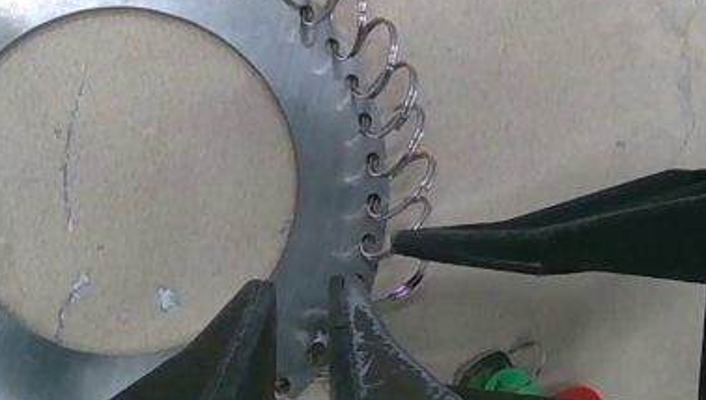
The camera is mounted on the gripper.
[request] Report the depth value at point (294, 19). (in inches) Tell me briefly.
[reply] Point (294, 19) lies at roughly 8.7 inches from the camera.
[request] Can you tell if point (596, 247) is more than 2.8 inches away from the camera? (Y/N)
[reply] Y
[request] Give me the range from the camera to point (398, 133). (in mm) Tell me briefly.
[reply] The camera sees point (398, 133) at a depth of 230 millimeters.
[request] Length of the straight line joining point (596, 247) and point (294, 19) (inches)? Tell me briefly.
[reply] The real-world distance between point (596, 247) and point (294, 19) is approximately 4.2 inches.
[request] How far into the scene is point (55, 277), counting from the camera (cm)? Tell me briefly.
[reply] Point (55, 277) has a depth from the camera of 19.1 centimeters.
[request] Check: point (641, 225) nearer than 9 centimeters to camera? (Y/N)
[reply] N
